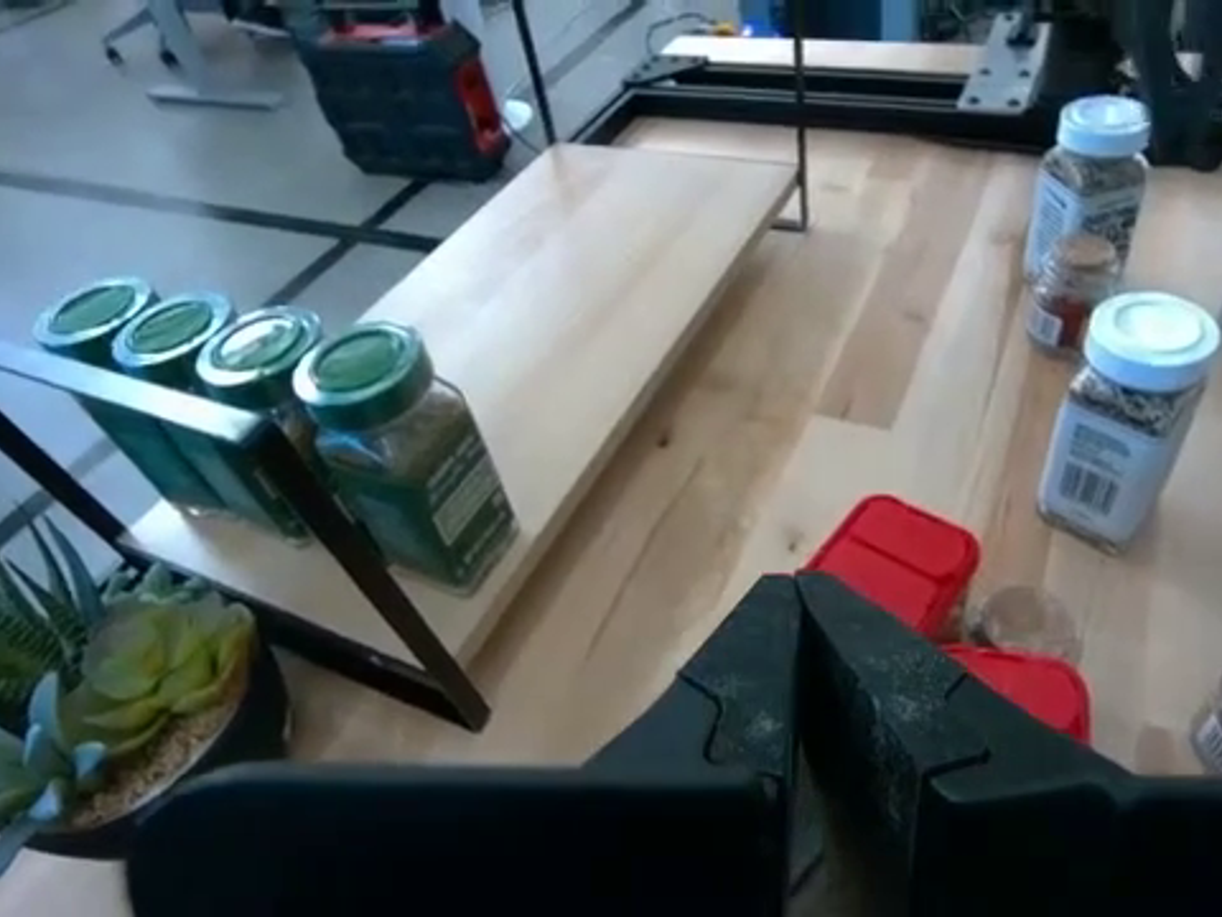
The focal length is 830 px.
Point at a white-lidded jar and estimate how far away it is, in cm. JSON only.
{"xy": [1123, 419], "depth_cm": 31.8}
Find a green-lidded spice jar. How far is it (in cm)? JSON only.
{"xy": [406, 457], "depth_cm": 28.3}
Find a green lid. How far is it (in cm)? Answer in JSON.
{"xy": [365, 373], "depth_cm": 27.5}
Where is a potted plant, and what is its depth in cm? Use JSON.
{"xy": [100, 689], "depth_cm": 28.4}
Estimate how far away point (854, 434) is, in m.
0.438
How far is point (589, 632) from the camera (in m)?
0.373
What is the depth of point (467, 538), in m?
0.325
